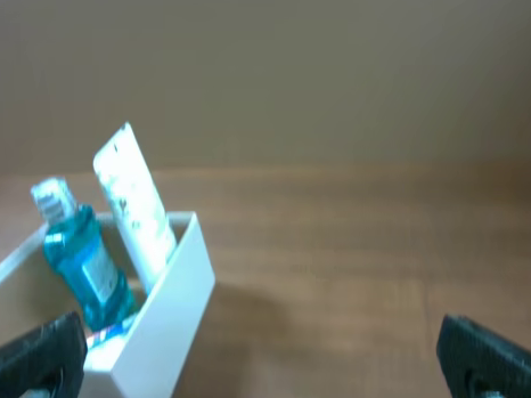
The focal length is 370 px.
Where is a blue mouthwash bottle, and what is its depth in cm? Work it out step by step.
Position in the image: (75, 253)
Endpoints: (51, 266), (102, 241)
Size in the image = sqrt((102 - 51)^2 + (266 - 241)^2) = 57 px
True size ≈ 5.4 cm
Distance = focal length * true size / size in the image = 370 * 5.4 / 57 = 35.1 cm
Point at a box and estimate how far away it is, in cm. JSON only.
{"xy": [19, 298], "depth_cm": 38.7}
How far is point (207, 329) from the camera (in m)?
0.394
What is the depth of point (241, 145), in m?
0.684
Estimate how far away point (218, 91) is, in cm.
63.5
